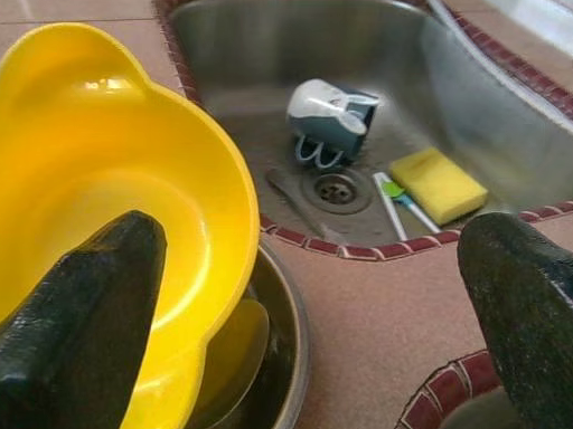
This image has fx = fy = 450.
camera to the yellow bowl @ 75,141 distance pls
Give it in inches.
The yellow bowl @ 75,141 sits about 7.0 in away.
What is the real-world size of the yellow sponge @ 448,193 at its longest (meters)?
I'd say 0.096 m.
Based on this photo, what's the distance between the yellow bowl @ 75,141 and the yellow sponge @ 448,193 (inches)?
Approximately 16.2 in.
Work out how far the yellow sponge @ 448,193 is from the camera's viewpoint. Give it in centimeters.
Around 49.6 cm.
